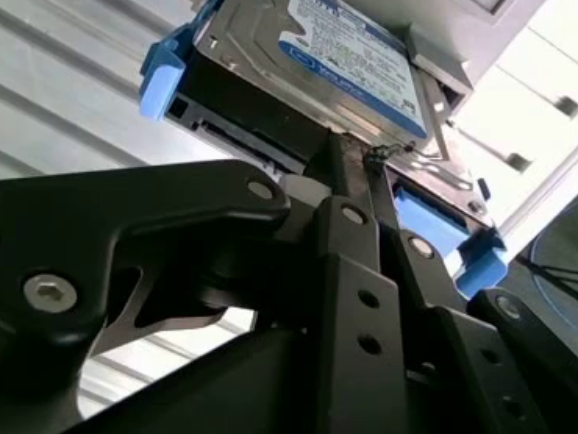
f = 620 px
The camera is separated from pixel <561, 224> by 52 in.
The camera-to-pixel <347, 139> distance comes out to 6 in.
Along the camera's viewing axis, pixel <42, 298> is 3 in out.
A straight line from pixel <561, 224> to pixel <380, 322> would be 53 in long.
